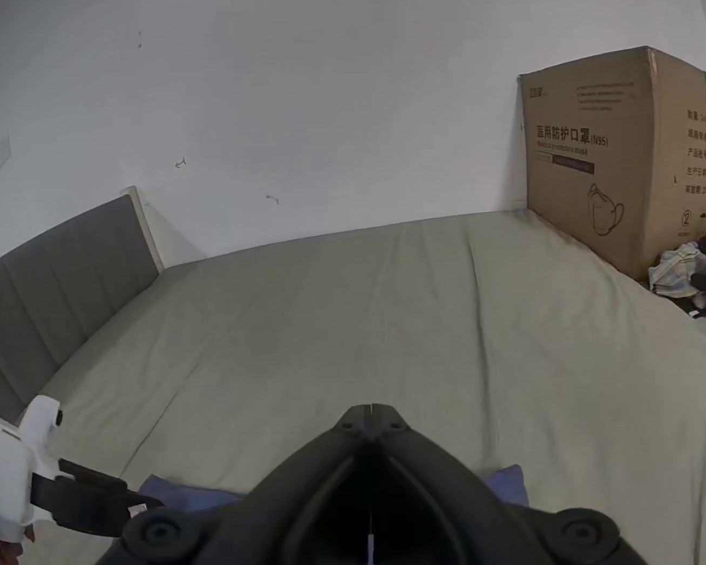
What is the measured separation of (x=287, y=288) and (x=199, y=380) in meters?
0.317

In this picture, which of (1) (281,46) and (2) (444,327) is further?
(1) (281,46)

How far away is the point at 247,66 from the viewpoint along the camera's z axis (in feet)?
2.698

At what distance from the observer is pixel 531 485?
0.224 metres

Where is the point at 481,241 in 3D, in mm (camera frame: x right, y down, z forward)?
(346, -111, 768)

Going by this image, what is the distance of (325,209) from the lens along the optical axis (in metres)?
1.049

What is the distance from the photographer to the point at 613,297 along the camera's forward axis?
43.8 cm

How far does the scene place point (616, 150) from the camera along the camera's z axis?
0.457 meters

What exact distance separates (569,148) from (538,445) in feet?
2.553

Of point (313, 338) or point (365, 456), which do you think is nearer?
point (365, 456)

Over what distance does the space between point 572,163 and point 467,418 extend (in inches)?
29.40

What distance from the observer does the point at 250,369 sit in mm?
478

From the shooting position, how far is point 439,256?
0.728m

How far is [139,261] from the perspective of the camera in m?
1.008

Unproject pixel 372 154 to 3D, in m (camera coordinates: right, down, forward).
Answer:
(0.060, -0.426, 0.955)

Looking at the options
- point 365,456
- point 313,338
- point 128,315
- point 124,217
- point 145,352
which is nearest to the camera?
point 365,456

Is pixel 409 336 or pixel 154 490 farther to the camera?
pixel 409 336

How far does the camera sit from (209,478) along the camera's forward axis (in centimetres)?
29.7

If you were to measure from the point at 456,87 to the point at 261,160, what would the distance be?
0.699 m

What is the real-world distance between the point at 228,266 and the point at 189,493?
81.2 centimetres

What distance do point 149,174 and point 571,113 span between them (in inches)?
56.88

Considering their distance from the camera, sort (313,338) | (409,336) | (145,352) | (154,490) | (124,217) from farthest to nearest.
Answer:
(124,217) → (145,352) → (313,338) → (409,336) → (154,490)

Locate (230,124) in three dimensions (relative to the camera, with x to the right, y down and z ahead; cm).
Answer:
(-43.1, -54.4, 91.9)
